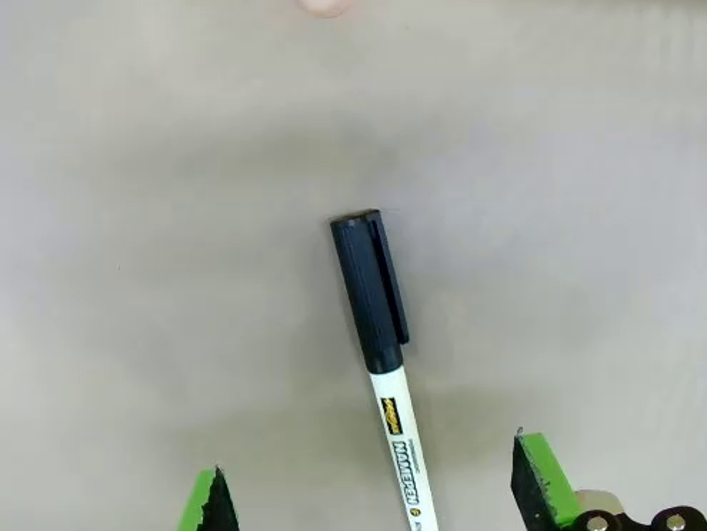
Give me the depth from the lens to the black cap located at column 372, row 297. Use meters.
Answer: 0.162m
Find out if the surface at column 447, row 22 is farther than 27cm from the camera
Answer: nope
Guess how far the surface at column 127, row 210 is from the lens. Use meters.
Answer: 0.164m
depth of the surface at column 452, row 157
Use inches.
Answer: 6.5in
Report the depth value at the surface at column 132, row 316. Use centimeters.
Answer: 17.1cm
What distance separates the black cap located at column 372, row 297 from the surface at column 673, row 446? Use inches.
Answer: 6.2in
